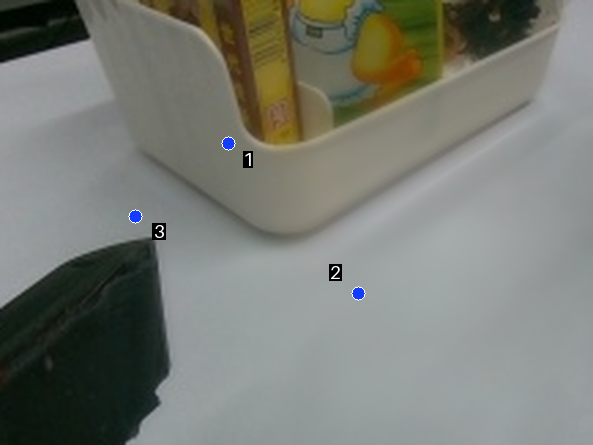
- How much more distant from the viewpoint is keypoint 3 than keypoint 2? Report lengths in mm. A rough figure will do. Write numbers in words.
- forty-nine millimetres
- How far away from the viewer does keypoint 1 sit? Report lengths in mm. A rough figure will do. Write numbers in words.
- two hundred thirty-five millimetres
